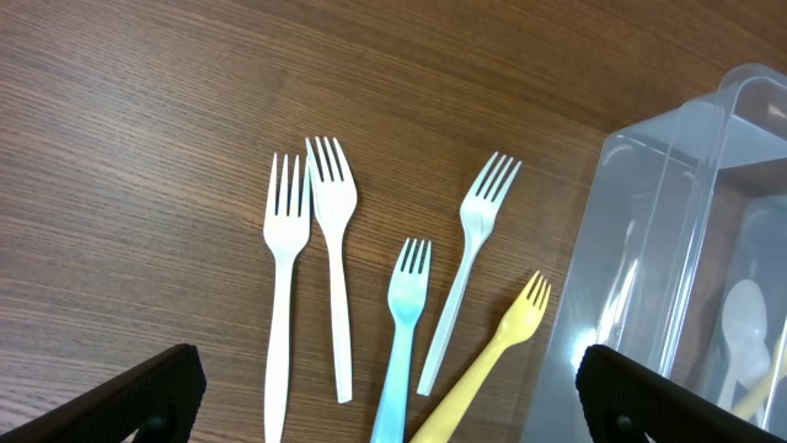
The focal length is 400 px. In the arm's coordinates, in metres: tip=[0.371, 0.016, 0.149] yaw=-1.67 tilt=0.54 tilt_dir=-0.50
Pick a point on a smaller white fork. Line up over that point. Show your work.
Smaller white fork: at (461, 277)
Going straight down, the gripper lands at: (335, 286)
Gap right in the image: about 0.085 m
Gap up in the image: about 0.004 m
Image right, in the arm's axes = (cos(yaw), sin(yaw)) = (cos(-1.67), sin(-1.67)) = (-0.099, -0.995)
Image up, in the arm's axes = (-sin(yaw), cos(yaw)) = (0.995, -0.099)
Move = gap right * image right + gap up * image up = 0.085 * (-0.099, -0.995) + 0.004 * (0.995, -0.099) = (-0.004, -0.085) m
Target = tip + move = (0.371, 0.016) + (-0.004, -0.085) = (0.367, -0.069) m
Distance to move = sqrt((-0.004)^2 + (-0.085)^2) = 0.085 m
Lined up already (within 0.02 m)? 0.085 >= 0.02, so no
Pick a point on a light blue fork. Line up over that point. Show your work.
Light blue fork: at (400, 326)
Going straight down, the gripper lands at: (335, 286)
Gap right in the image: about 0.042 m
Gap up in the image: about -0.026 m
Image right, in the arm's axes = (cos(yaw), sin(yaw)) = (cos(-1.67), sin(-1.67)) = (-0.099, -0.995)
Image up, in the arm's axes = (-sin(yaw), cos(yaw)) = (0.995, -0.099)
Move = gap right * image right + gap up * image up = 0.042 * (-0.099, -0.995) + (-0.026) * (0.995, -0.099) = (-0.030, -0.039) m
Target = tip + move = (0.371, 0.016) + (-0.030, -0.039) = (0.341, -0.023) m
Distance to move = sqrt((-0.030)^2 + (-0.039)^2) = 0.049 m
Lined up already (within 0.02 m)? 0.049 >= 0.02, so no
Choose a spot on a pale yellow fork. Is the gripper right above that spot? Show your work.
Pale yellow fork: at (498, 351)
Going straight down, the gripper lands at: (335, 286)
Gap right in the image: about 0.112 m
Gap up in the image: about -0.046 m
Image right, in the arm's axes = (cos(yaw), sin(yaw)) = (cos(-1.67), sin(-1.67)) = (-0.099, -0.995)
Image up, in the arm's axes = (-sin(yaw), cos(yaw)) = (0.995, -0.099)
Move = gap right * image right + gap up * image up = 0.112 * (-0.099, -0.995) + (-0.046) * (0.995, -0.099) = (-0.057, -0.107) m
Target = tip + move = (0.371, 0.016) + (-0.057, -0.107) = (0.314, -0.091) m
Distance to move = sqrt((-0.057)^2 + (-0.107)^2) = 0.121 m
Lined up (within 0.02 m)? 0.121 >= 0.02, so no
